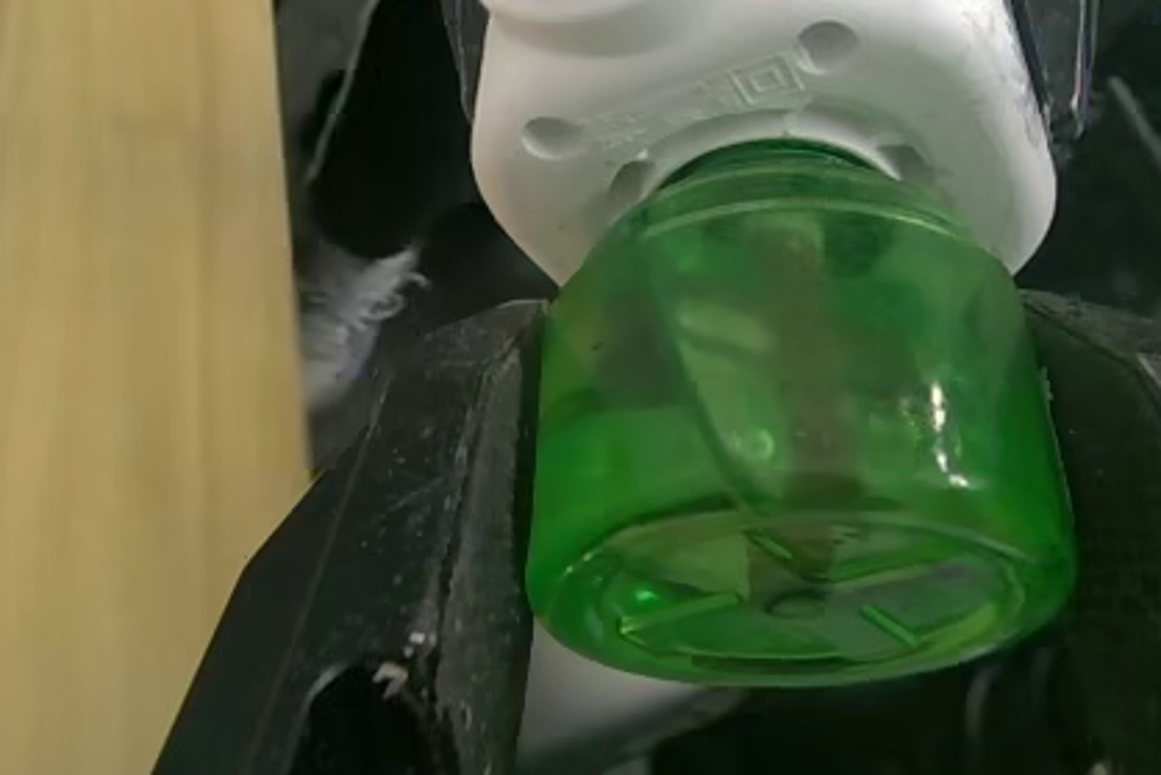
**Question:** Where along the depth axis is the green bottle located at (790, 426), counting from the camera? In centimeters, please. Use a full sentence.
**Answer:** The camera is separated from the green bottle located at (790, 426) by 7.3 centimeters.

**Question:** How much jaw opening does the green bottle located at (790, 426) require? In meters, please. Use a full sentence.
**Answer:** The green bottle located at (790, 426) is approximately 0.038 meters in width.

